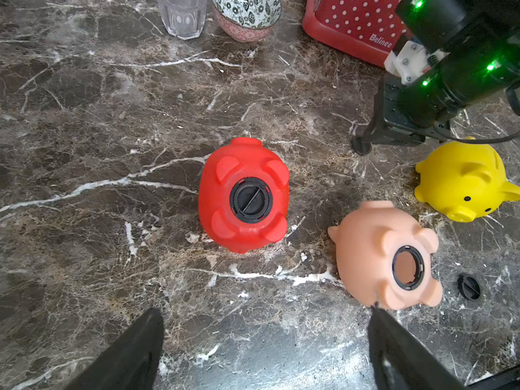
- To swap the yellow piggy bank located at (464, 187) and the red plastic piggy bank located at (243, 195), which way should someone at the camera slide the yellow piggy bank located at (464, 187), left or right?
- Left
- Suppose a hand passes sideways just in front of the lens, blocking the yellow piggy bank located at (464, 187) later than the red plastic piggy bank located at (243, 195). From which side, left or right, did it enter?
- Left
